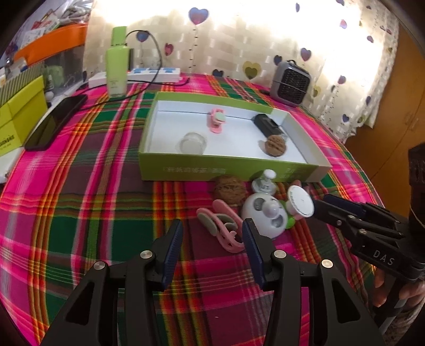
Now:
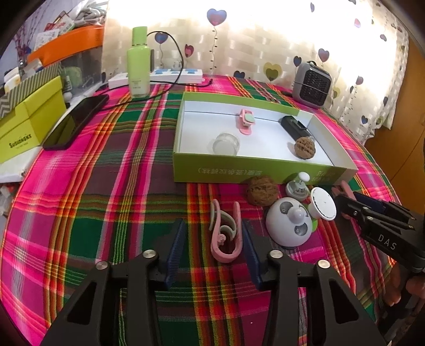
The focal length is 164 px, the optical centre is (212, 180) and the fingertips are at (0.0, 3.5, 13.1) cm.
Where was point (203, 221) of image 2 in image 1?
[168, 218]
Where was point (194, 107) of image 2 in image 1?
[167, 107]
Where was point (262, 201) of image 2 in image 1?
[229, 200]
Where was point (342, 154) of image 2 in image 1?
[315, 152]
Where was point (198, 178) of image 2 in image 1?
[164, 177]
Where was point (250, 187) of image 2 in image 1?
[218, 186]
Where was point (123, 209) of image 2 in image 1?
[96, 207]
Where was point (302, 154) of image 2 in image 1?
[272, 152]
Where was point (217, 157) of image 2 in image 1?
[181, 156]
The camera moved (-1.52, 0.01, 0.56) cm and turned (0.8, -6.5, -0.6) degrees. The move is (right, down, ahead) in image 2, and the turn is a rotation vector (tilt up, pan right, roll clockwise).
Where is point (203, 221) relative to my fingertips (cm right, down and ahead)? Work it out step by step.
In image 1: (168, 218)
Lens distortion: too large to triangulate
Depth by eye ≈ 13.1 cm
Right of the camera = (x − centre x) × depth ÷ focal length = (203 − 212) × 13.1 ÷ 164 = -0.7 cm
Down from the camera = (y − centre y) × depth ÷ focal length = (221 − 180) × 13.1 ÷ 164 = 3.3 cm
Offset = (right, down, depth) − fingertips = (-0.7, 3.3, 13.1) − (0.0, 3.5, 13.1) = (-0.7, -0.2, 0.0) cm
If I closed now, would that point be between the fingertips? yes
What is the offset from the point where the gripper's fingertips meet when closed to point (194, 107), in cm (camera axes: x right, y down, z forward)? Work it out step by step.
In image 1: (167, 107)
Lens distortion: too large to triangulate
Depth by eye ≈ 23.6 cm
Right of the camera ≈ -2.8 cm
Down from the camera ≈ -11.3 cm
Offset = (right, down, depth) − fingertips = (-2.8, -11.3, 23.6) − (0.0, 3.5, 13.1) = (-2.8, -14.8, 10.5) cm
If I closed now, would that point be between the fingertips? no
